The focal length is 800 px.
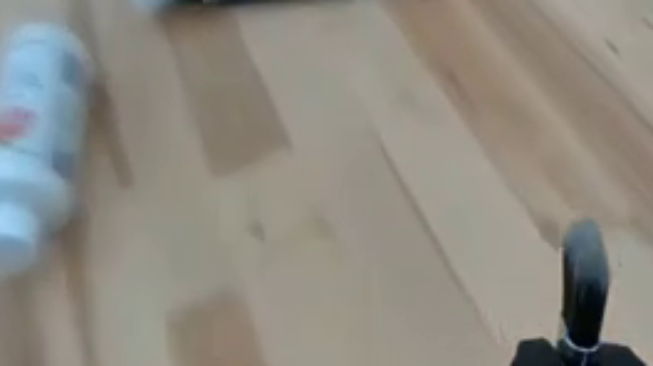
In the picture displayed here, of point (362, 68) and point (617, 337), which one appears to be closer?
point (617, 337)

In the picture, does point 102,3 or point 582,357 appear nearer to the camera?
point 582,357

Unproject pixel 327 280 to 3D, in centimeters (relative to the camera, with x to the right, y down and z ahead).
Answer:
(0.2, 4.7, 39.2)

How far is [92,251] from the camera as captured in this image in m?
0.460

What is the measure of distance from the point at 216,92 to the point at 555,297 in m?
0.263

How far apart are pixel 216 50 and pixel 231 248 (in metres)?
0.170

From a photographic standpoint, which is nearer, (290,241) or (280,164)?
(290,241)

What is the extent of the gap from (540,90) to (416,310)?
147 millimetres

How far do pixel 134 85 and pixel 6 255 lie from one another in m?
0.150

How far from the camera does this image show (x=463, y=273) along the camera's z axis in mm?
367

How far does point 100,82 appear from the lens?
1.844 ft

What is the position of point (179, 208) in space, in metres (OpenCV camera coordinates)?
(-0.076, 0.015, 0.460)

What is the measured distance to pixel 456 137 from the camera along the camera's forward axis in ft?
1.399

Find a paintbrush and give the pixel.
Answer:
(580, 297)

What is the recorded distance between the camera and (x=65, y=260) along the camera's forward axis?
18.19 inches

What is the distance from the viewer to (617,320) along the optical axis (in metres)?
0.323

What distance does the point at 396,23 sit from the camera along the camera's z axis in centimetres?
50.7

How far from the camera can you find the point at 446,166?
415 millimetres
